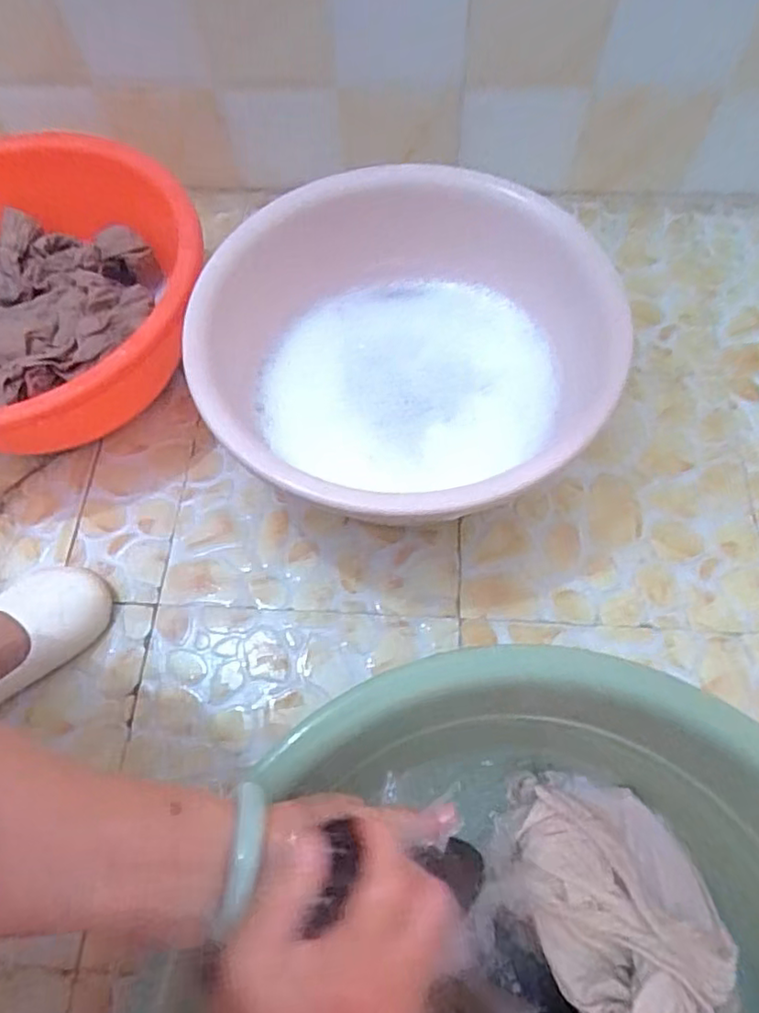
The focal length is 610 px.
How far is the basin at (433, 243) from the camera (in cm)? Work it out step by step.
Endpoints: (180, 345), (632, 345)
Actual size ≈ 45.4 cm
Size in the image = 632 - 180 = 452 px
Distance from the camera = focal length * actual size / size in the image = 610 * 45.4 / 452 = 61.3 cm
